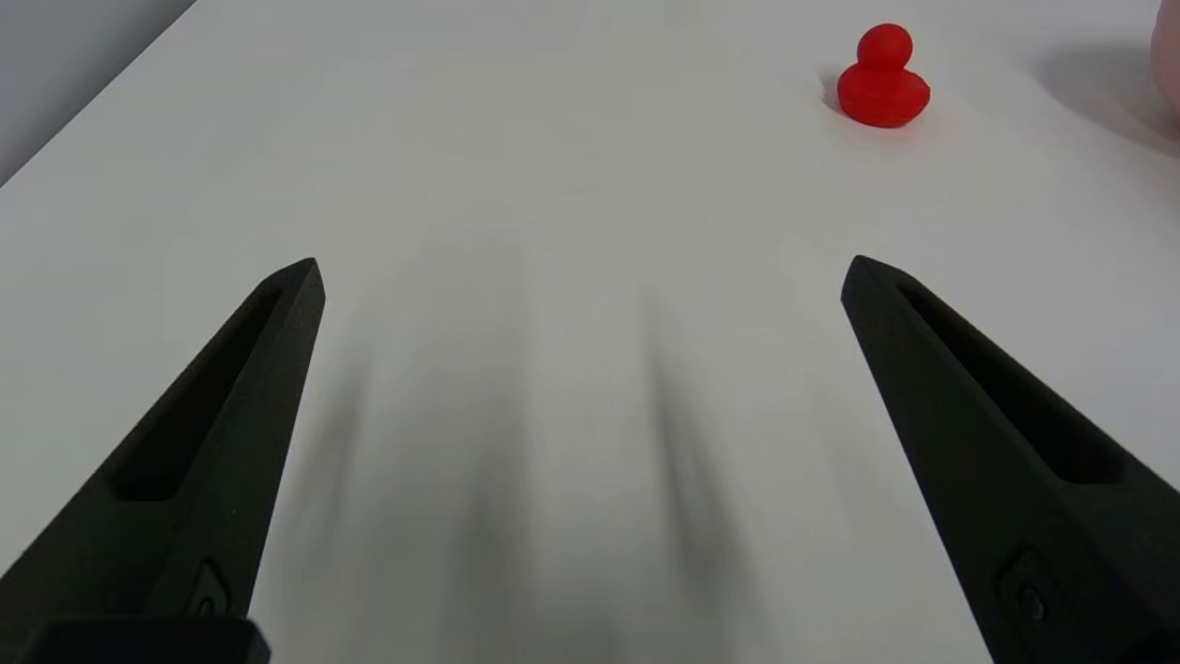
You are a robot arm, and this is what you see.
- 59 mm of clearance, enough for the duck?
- yes
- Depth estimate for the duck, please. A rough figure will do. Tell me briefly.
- Around 358 mm.
